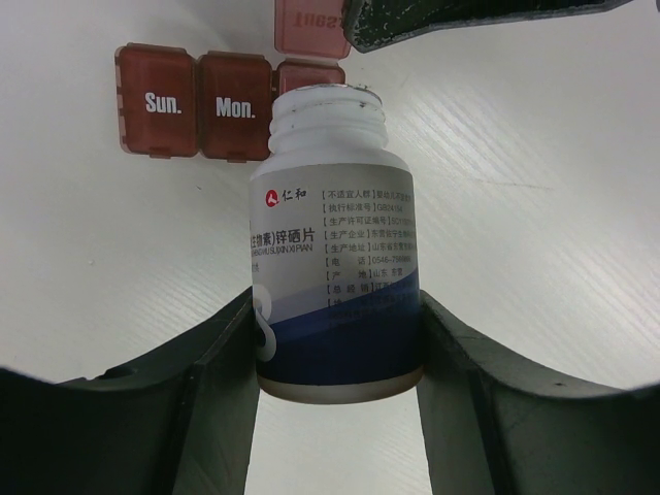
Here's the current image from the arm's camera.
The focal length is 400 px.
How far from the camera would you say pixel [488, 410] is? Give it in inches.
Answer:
About 2.7 inches from the camera.
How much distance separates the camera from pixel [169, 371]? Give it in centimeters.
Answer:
Pixel [169, 371] sits about 7.5 centimeters away.
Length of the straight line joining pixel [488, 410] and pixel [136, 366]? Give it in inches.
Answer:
Around 2.6 inches.
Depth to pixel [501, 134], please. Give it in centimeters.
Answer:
Estimated at 19.3 centimeters.
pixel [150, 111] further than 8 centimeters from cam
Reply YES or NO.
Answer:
YES.
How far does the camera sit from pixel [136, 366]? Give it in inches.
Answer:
Looks like 3.1 inches.
